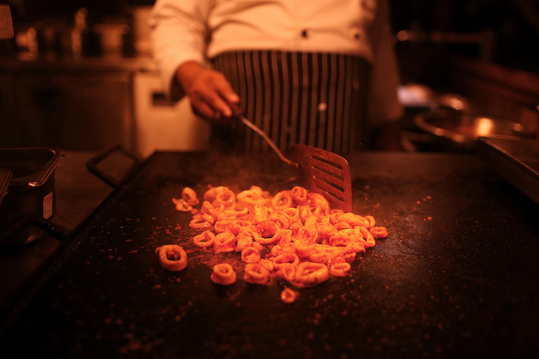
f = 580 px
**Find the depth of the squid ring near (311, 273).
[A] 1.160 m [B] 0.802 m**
[B] 0.802 m

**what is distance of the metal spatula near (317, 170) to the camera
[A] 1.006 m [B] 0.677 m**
[A] 1.006 m

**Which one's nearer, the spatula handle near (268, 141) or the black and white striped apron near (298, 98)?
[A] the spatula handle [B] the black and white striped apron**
[A] the spatula handle

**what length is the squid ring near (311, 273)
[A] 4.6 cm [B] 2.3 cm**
[A] 4.6 cm

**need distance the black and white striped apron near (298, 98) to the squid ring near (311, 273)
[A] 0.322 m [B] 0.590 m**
[B] 0.590 m

